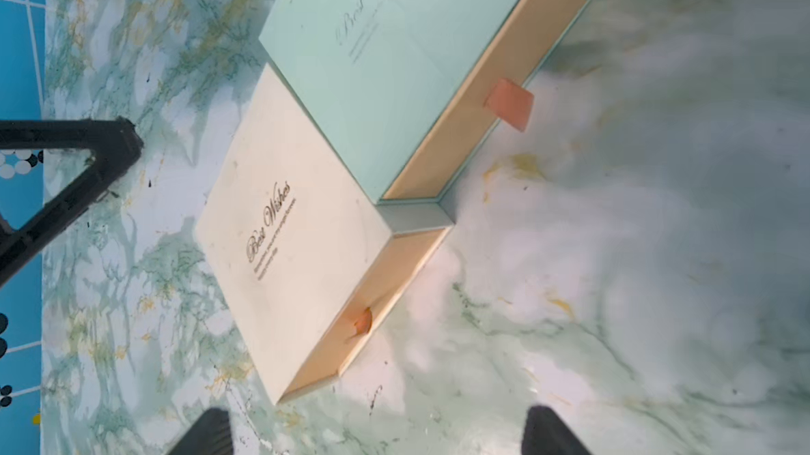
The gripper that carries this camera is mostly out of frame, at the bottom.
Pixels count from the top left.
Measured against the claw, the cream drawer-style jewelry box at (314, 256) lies left.
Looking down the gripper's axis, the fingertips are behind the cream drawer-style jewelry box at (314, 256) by 7 cm.
